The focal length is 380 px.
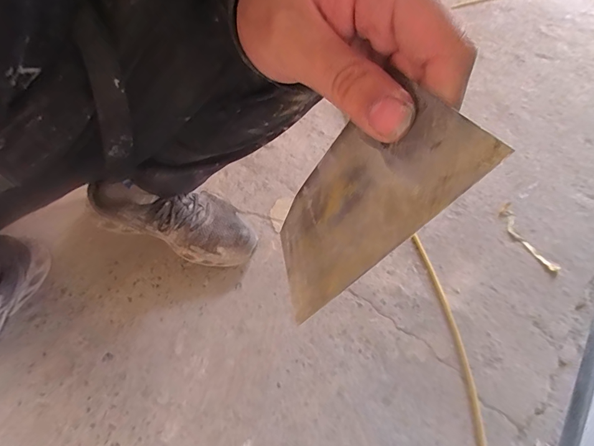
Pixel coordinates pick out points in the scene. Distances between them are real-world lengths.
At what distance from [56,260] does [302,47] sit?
63.7cm

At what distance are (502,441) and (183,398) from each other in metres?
0.45

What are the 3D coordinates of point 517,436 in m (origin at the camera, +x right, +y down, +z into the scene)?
(0.313, 0.302, 0.539)

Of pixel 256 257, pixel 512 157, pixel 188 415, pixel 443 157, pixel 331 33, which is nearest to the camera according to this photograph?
pixel 443 157

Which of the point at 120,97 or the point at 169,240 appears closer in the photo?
the point at 120,97

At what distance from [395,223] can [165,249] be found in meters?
0.57

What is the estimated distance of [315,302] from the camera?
0.666 ft

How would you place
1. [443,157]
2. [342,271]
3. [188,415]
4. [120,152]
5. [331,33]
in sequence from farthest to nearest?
[188,415]
[120,152]
[342,271]
[331,33]
[443,157]

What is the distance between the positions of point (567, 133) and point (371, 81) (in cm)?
98.7

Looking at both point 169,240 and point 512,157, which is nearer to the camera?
point 169,240

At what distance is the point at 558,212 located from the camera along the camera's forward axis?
759 mm

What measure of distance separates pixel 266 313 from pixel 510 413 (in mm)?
387

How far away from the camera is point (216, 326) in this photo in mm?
586

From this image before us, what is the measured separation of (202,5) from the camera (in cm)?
33.6

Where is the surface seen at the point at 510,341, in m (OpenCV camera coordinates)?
(0.342, 0.190, 0.609)

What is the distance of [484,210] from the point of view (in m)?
0.75

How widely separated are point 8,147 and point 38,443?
41.4 cm

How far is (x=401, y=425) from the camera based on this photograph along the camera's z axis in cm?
53.2

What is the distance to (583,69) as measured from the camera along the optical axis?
1058mm

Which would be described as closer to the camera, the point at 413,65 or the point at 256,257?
the point at 413,65

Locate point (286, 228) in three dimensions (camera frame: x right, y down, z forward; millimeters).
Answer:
(-7, 3, 243)

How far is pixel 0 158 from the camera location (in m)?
0.30

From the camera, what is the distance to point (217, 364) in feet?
1.82
